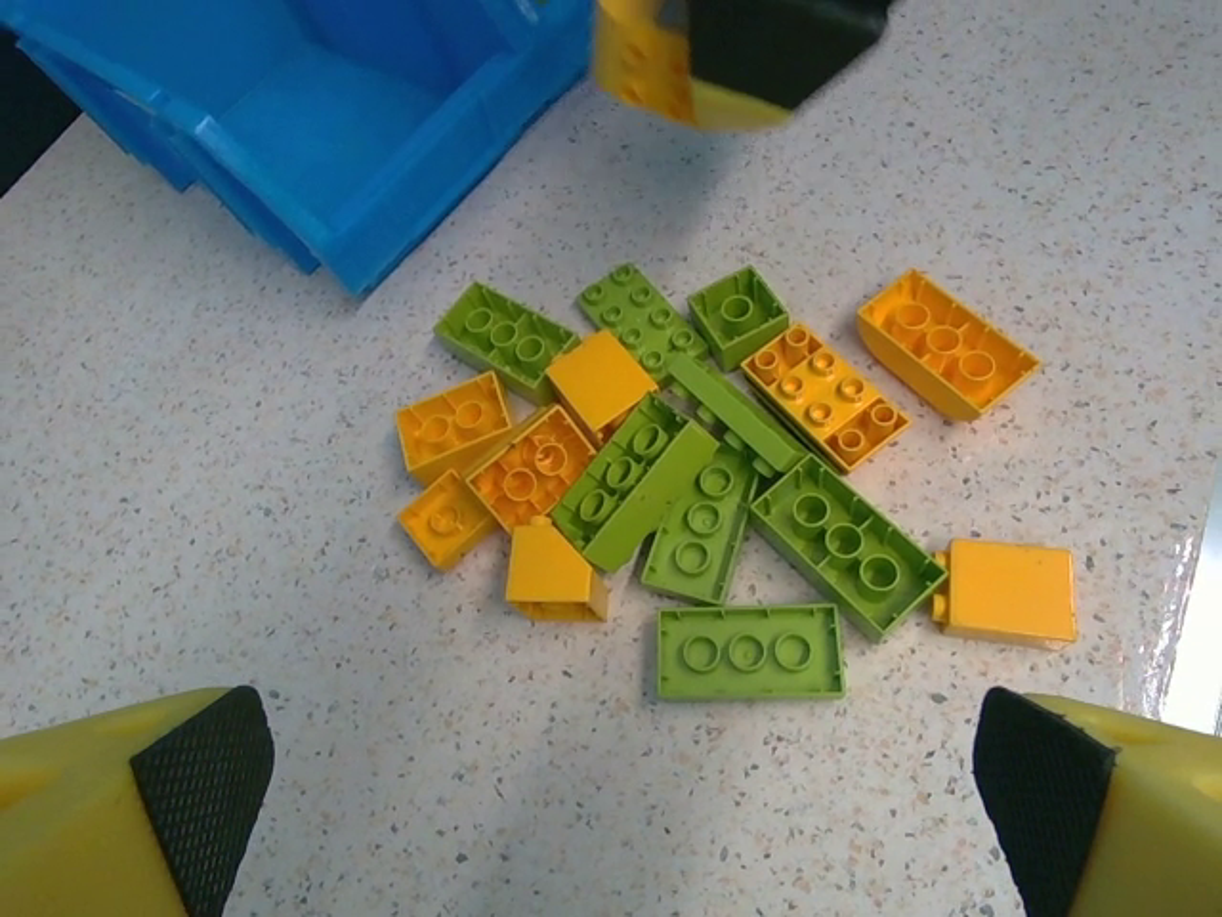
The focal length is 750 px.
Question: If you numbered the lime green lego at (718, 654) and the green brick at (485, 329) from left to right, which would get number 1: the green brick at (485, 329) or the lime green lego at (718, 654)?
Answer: The green brick

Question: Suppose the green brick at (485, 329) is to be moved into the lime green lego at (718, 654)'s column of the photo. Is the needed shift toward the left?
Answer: No

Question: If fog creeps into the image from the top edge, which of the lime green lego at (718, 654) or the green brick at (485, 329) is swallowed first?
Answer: The green brick

